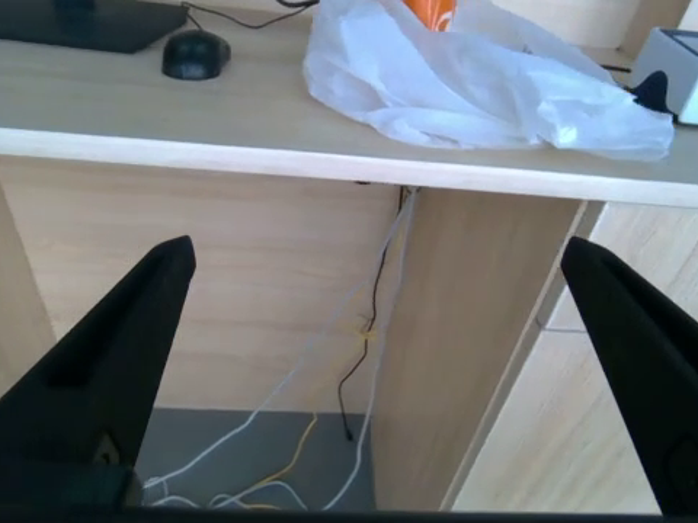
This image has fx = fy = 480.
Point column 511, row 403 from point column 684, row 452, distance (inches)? 16.0 in.
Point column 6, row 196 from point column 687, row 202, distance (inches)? 37.3 in.
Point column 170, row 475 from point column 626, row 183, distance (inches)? 40.9 in.
